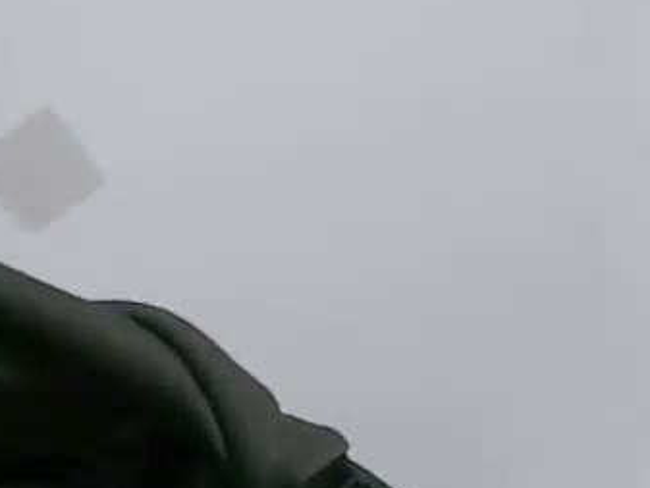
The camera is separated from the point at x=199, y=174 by 39.8 cm.
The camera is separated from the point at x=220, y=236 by 40.2 cm.
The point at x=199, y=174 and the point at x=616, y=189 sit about 20.1 cm from each other.
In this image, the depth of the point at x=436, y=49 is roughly 40.6 cm.
